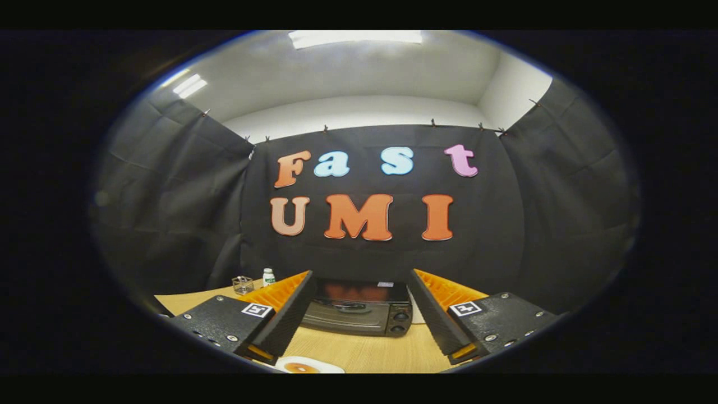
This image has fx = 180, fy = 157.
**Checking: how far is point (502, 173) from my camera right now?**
92.0 centimetres

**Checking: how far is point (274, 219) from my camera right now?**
108.3 centimetres

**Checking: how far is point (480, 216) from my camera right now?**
89.0 centimetres

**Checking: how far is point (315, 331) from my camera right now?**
39.2 centimetres

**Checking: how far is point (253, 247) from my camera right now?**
105.9 centimetres

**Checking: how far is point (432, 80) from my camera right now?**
174.9 centimetres

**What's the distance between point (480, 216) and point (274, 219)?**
125.0 centimetres

